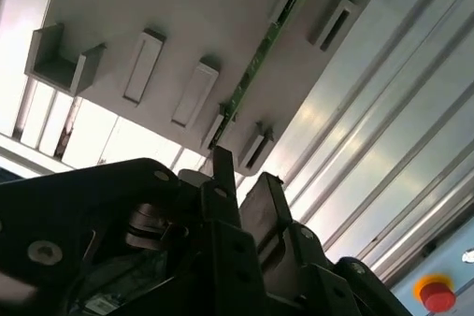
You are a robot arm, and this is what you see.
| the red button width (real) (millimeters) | 30 |
